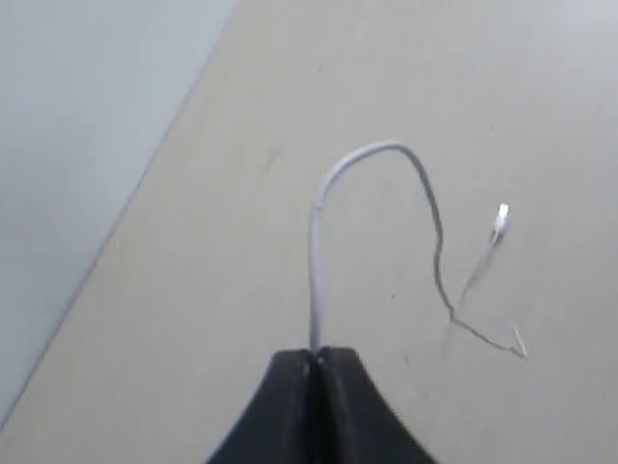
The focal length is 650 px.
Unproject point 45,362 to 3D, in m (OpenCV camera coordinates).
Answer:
(-0.260, 0.129, 0.653)

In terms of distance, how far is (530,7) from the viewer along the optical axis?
0.69m

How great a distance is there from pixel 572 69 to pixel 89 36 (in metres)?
0.46

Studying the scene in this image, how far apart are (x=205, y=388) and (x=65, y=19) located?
35.2 centimetres

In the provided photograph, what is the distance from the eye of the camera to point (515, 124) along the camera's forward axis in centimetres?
63.1

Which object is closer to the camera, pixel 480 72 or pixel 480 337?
pixel 480 337

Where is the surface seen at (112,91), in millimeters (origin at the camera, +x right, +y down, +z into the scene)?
(-196, -141, 654)

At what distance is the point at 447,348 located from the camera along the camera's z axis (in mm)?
551

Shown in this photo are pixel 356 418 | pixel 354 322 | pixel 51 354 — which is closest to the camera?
pixel 356 418

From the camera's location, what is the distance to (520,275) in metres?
0.56

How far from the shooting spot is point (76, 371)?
0.64 meters

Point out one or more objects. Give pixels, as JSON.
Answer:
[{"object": "thin white earphone cable", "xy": [316, 221]}]

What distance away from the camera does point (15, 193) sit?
22.93 inches

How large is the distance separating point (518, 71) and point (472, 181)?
133 mm

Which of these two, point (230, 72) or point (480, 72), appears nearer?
point (480, 72)

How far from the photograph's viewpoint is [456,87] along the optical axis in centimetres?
66.9

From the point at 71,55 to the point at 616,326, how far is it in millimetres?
521

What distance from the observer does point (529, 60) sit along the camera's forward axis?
66.0 centimetres
